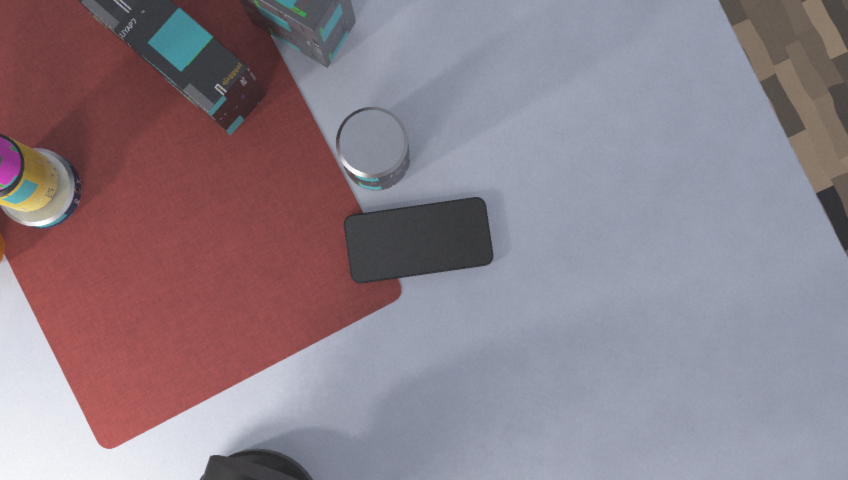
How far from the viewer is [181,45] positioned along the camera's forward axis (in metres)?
1.275

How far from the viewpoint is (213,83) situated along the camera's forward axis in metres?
1.271

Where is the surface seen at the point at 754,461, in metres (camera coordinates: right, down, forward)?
(0.357, 0.239, 1.375)

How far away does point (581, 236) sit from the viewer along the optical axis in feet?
4.585

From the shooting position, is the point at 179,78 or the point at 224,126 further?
the point at 224,126

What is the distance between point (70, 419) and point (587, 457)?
563 mm

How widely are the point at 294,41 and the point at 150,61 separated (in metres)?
0.169

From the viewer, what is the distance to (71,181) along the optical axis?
4.503 feet

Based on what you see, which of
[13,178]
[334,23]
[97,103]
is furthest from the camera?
[97,103]

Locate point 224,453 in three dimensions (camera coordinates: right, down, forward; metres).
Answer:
(-0.216, 0.232, 1.381)

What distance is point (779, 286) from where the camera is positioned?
54.76 inches

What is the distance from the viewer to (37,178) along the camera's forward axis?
1298mm

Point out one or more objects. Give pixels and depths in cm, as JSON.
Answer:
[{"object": "phone", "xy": [418, 240], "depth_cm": 138.9}]

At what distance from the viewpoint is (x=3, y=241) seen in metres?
1.375

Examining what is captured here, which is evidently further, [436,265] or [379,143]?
[436,265]

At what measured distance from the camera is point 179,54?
4.179ft

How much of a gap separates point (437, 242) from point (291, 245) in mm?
161

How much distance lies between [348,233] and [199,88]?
9.25 inches
